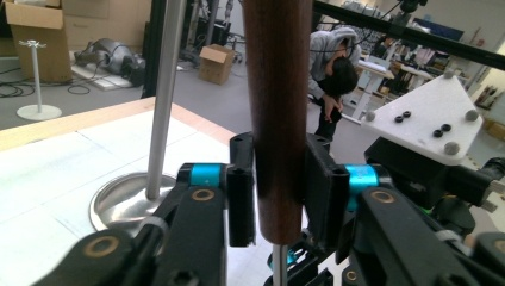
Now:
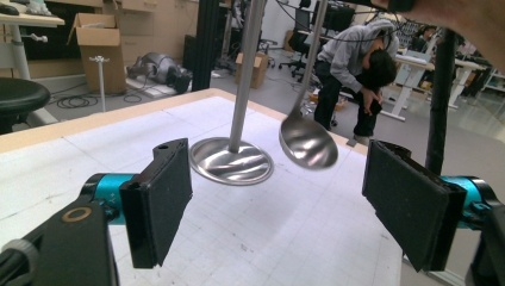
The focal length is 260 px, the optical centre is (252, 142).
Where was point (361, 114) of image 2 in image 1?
[322, 121]
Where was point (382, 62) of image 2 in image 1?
[345, 70]
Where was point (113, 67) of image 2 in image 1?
[55, 52]
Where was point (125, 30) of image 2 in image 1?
[74, 10]
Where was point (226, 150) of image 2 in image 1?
[143, 196]
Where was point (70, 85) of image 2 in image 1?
[3, 68]
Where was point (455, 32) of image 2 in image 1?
moved
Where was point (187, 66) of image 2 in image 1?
[147, 55]
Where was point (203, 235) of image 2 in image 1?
out of view
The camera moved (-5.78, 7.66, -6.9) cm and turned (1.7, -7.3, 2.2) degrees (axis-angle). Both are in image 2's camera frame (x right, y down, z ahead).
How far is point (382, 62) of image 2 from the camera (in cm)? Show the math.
Match in image 1: (345, 70)
Lens distortion: small
Without the rotation = (345, 70) rotated by (-1.7, 7.3, -2.2) degrees = (380, 70)
Shift in y = 70 - 62 = 8 px, too small to triangulate
Depth by eye ≈ 175.6 cm
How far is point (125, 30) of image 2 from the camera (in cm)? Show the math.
Match in image 1: (74, 10)
Lens distortion: small
Without the rotation = (74, 10) rotated by (-1.7, 7.3, -2.2) degrees = (117, 34)
Shift in x = 117 - 125 = -8 px, too small to triangulate
Depth by eye ≈ 259.4 cm
